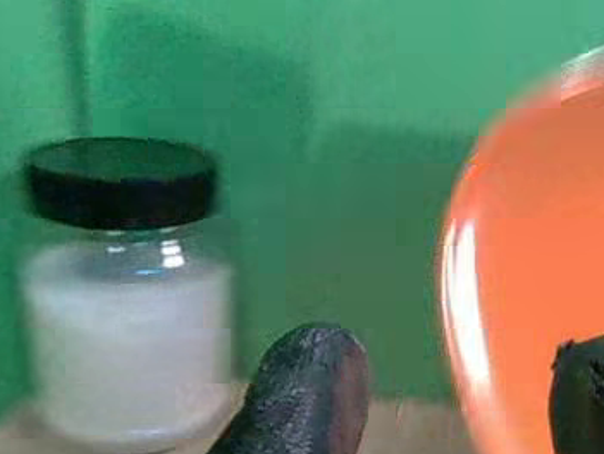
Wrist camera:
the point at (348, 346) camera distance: 90mm
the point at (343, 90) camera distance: 422mm
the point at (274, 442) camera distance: 68mm
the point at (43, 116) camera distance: 445mm
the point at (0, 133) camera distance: 417mm
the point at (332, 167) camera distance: 436mm
